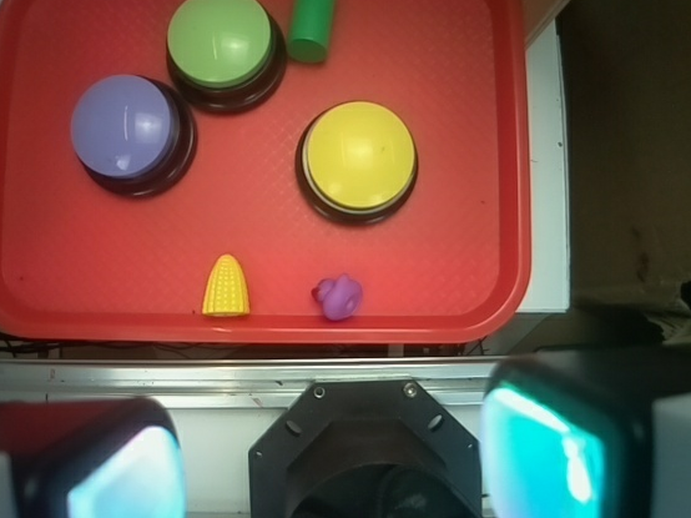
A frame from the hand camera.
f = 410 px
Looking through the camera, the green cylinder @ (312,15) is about 28.0 centimetres away.
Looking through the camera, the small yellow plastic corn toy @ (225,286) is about 27.4 centimetres away.
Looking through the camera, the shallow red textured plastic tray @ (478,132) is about 30.8 centimetres away.
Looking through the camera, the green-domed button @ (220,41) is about 26.7 centimetres away.
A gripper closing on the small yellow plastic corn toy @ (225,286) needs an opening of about 2.7 centimetres.
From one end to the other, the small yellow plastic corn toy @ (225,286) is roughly 4.3 centimetres.
